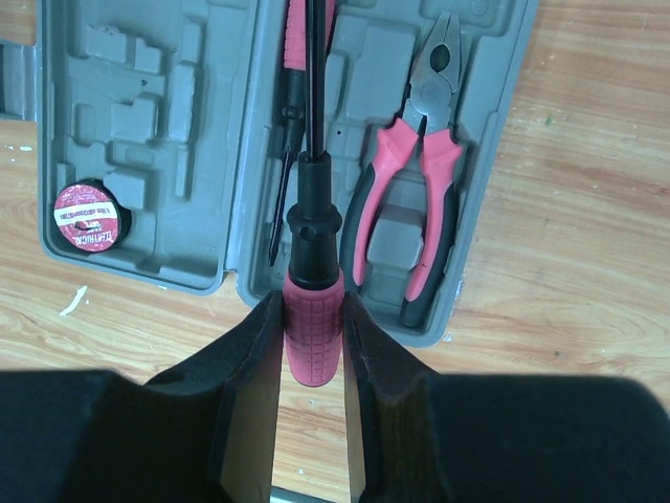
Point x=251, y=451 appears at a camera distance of 84 mm.
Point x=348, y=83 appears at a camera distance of 207 mm.
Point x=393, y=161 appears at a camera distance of 206 mm.
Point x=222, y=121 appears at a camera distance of 233 mm.
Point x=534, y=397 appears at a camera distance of 33 mm.
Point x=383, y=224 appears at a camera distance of 217 mm.
